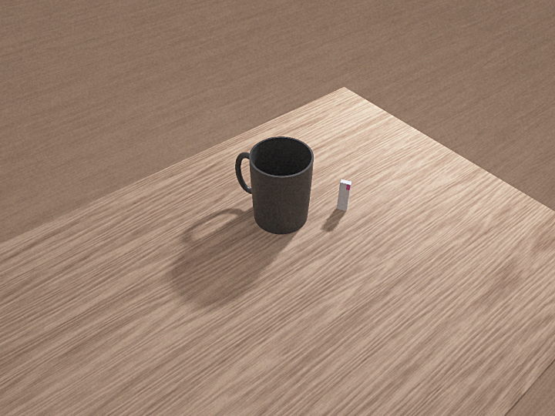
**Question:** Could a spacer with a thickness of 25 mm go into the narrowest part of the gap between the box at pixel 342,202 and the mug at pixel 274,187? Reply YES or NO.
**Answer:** YES

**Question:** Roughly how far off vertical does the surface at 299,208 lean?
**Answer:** 2 degrees

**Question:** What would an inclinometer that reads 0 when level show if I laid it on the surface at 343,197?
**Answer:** 90 degrees

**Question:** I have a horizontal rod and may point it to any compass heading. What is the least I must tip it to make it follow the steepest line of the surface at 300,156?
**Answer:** 89 degrees

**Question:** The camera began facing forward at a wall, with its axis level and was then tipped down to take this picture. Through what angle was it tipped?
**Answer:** 45 degrees

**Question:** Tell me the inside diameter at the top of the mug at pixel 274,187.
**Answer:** 92 mm

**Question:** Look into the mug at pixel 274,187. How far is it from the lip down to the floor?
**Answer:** 125 mm

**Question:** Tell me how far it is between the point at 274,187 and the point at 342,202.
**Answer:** 158 mm

